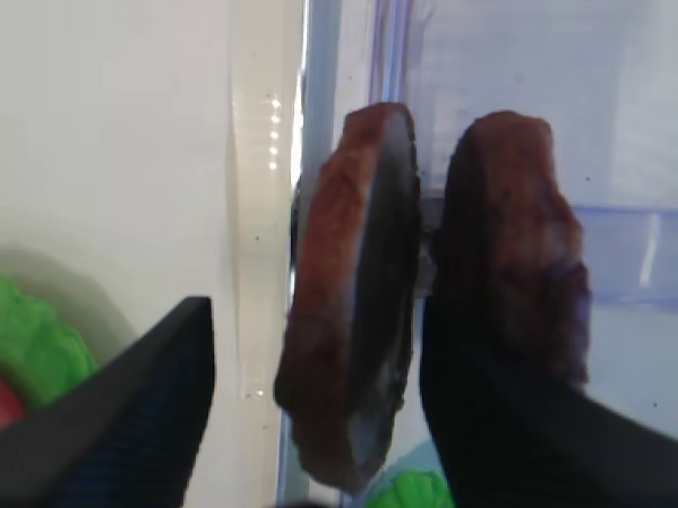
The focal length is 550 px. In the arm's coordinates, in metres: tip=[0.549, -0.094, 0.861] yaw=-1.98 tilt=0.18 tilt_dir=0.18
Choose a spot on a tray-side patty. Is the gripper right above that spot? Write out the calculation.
Tray-side patty: at (350, 303)
Spot straight below the gripper: (317, 332)
Offset right in the picture ≈ 0.008 m
Offset up in the picture ≈ 0.014 m
Picture right, in the arm's axes = (cos(yaw), sin(yaw)) = (cos(-1.98), sin(-1.98)) = (-0.398, -0.917)
Picture up, in the arm's axes = (-sin(yaw), cos(yaw)) = (0.917, -0.398)
Move = offset right * picture right + offset up * picture up = 0.008 * (-0.398, -0.917) + 0.014 * (0.917, -0.398) = (0.010, -0.013) m
Goal = tip + move = (0.549, -0.094) + (0.010, -0.013) = (0.559, -0.107) m
Distance to move = sqrt(0.010^2 + (-0.013)^2) = 0.016 m
Lined up (within 0.02 m)? 0.016 < 0.02, so yes
